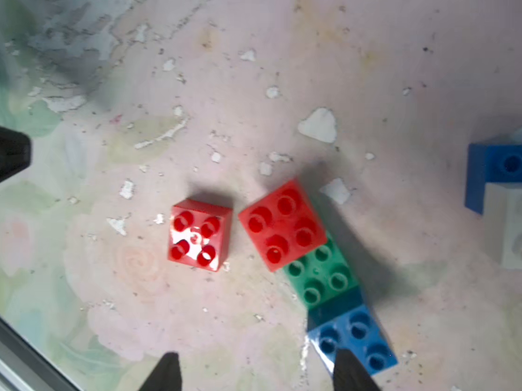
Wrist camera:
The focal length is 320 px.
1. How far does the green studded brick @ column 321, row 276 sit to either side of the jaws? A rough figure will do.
4 centimetres right
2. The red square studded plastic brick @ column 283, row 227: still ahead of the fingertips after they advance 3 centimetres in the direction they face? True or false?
true
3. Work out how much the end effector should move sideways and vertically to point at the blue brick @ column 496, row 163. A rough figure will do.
11 centimetres right; 3 centimetres up
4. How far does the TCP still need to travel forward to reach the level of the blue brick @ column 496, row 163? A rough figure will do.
7 centimetres
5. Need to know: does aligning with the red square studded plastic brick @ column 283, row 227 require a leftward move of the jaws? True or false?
false
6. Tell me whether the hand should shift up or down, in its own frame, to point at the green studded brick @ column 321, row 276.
down
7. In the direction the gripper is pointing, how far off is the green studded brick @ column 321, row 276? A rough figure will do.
7 centimetres
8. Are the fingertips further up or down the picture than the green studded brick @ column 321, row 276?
down
